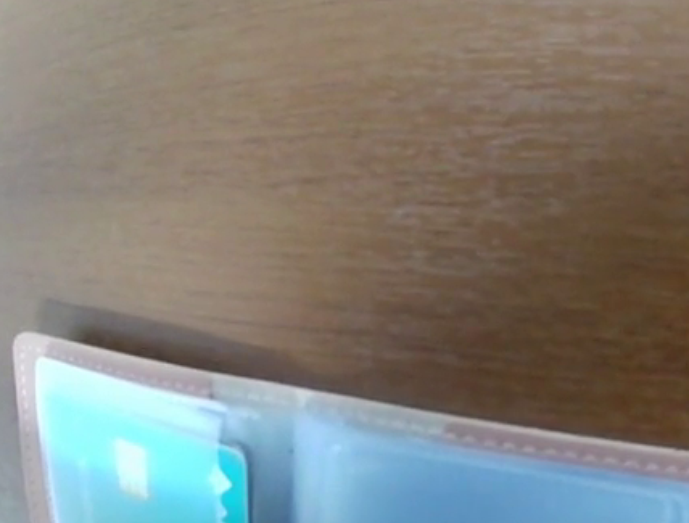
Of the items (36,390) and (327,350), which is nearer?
(327,350)

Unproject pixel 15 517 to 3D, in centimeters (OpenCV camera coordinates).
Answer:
(-9.4, 6.9, 16.1)

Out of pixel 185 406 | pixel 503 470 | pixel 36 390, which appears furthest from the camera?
pixel 36 390

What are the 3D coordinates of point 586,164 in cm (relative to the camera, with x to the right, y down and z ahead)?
(3.4, -1.4, 9.3)

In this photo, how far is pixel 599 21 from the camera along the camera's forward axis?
0.092 m

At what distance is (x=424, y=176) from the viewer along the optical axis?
4.13 inches

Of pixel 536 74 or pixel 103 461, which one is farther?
pixel 103 461

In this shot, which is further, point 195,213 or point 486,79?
point 195,213

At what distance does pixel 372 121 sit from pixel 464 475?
0.057m

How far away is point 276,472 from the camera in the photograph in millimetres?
112

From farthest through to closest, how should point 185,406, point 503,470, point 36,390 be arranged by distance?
point 36,390, point 185,406, point 503,470

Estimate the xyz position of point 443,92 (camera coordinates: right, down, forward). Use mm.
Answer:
(15, -26, 104)

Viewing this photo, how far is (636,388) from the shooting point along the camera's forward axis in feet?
0.292

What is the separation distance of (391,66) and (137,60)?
61 millimetres

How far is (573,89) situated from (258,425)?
0.246 ft

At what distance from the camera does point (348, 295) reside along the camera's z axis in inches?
4.37

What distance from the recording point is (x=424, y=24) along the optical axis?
10.5cm

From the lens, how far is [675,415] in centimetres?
8.6

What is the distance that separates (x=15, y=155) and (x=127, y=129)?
0.148 ft

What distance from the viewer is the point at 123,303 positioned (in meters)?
0.136

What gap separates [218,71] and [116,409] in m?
0.069

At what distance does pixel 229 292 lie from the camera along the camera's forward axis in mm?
123

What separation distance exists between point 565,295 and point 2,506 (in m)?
0.162
